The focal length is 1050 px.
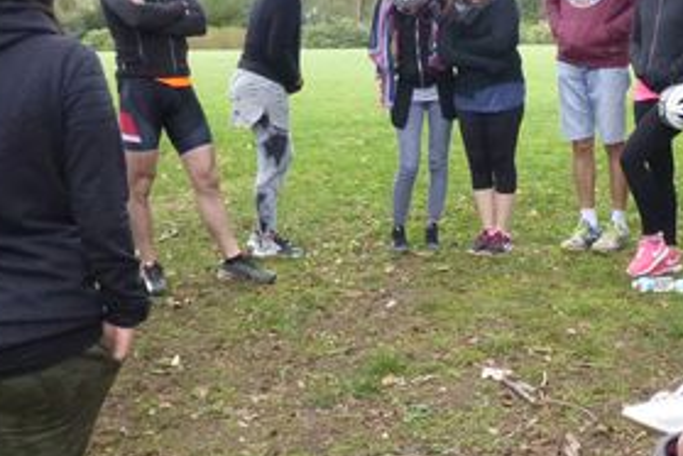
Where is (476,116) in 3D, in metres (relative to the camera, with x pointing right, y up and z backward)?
(0.85, 0.70, -6.58)

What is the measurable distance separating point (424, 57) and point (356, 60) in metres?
26.5

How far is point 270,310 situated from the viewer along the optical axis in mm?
6048

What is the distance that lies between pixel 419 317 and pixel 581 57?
198 centimetres

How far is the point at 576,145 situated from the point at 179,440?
3425mm

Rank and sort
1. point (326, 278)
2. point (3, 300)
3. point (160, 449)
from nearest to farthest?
point (3, 300) → point (160, 449) → point (326, 278)

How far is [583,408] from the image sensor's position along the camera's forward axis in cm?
447

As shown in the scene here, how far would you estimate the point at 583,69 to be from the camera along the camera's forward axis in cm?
648

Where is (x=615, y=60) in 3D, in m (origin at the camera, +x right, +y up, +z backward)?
(1.69, 1.04, -6.33)

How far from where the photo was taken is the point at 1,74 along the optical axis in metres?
2.54

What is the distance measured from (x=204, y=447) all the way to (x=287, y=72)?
9.35 feet

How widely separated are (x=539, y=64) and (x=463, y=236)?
21634 millimetres

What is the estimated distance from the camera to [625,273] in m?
6.24

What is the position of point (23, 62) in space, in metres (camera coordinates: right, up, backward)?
(-0.72, 0.38, -2.55)

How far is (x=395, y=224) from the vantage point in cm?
707

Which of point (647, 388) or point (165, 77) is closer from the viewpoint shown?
point (647, 388)

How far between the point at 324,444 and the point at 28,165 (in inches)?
86.4

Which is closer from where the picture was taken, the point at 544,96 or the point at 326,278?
the point at 326,278

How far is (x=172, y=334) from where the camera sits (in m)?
5.75

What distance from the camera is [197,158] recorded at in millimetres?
6149

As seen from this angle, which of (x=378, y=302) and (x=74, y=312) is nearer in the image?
(x=74, y=312)

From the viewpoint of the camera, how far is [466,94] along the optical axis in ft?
21.6

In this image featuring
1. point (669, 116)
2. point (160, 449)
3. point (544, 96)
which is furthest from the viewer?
point (544, 96)
